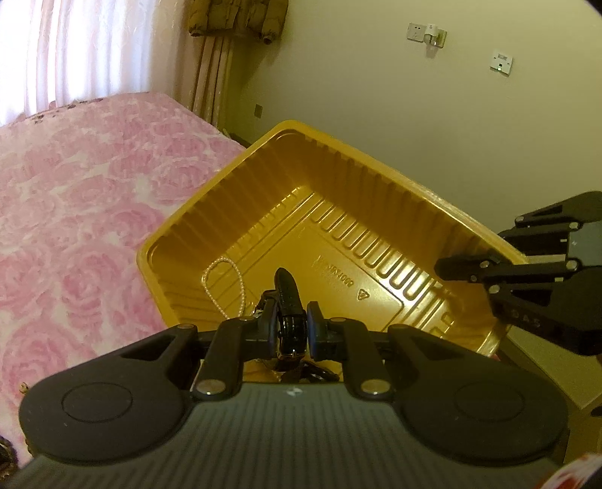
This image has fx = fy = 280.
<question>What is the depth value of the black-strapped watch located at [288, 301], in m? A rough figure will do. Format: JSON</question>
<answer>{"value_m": 0.14}</answer>
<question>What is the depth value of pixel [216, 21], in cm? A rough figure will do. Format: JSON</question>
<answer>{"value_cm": 122}</answer>
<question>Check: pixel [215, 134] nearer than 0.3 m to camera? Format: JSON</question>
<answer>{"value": false}</answer>
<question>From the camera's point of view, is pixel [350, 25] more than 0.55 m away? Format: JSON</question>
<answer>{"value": true}</answer>
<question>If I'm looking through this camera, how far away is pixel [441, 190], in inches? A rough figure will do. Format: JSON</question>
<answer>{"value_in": 41}</answer>
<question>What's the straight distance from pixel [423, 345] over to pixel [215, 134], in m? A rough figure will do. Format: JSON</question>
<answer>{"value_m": 0.67}</answer>
